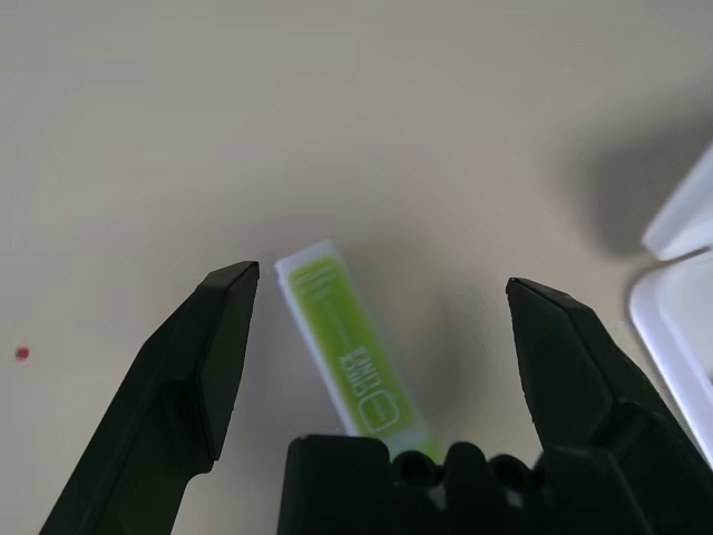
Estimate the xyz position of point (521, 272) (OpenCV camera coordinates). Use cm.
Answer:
(6.3, 0.1, 16.9)

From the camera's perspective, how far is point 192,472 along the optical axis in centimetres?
8.8

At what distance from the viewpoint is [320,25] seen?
0.646 feet

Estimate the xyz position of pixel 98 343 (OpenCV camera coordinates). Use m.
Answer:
(-0.092, 0.027, 0.155)

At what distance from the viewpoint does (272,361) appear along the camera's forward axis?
156 millimetres

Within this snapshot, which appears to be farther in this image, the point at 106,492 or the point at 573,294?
the point at 573,294

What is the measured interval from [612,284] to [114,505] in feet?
0.560

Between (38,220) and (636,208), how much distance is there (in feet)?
0.767

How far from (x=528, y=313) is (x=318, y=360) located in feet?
0.222

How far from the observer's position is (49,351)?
153mm

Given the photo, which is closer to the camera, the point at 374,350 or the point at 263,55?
the point at 374,350

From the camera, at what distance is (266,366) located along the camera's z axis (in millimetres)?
156

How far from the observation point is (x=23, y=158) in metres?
0.174

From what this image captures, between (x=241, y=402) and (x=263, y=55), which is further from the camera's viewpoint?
(x=263, y=55)

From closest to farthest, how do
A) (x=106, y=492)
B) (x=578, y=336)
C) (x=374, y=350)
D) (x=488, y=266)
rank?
(x=106, y=492) < (x=578, y=336) < (x=374, y=350) < (x=488, y=266)

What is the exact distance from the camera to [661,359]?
0.160 metres

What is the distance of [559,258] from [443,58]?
0.100m

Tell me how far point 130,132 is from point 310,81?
0.077m

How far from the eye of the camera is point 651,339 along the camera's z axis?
16.1 cm

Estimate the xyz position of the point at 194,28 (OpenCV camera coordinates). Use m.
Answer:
(-0.073, -0.108, 0.195)

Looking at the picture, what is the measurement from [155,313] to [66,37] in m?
0.134

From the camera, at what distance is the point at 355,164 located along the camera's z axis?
0.585ft

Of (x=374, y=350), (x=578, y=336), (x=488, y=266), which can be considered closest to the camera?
(x=578, y=336)
